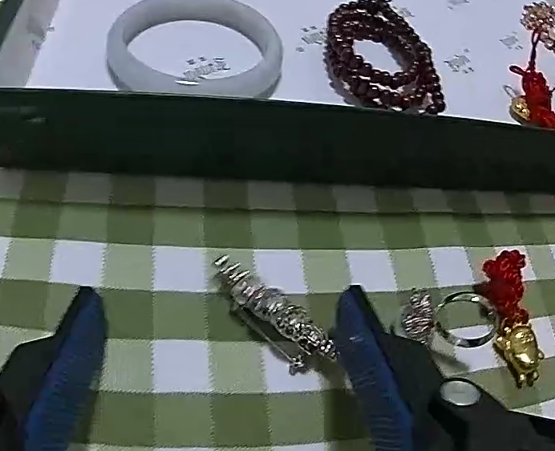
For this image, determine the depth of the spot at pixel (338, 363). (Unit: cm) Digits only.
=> 13.1
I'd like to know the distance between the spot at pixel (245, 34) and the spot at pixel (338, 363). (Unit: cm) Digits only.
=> 13.9
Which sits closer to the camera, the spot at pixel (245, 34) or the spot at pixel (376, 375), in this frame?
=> spot at pixel (376, 375)
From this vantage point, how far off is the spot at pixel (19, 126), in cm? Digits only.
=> 12.6
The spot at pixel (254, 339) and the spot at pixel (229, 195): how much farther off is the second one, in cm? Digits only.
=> 2.4
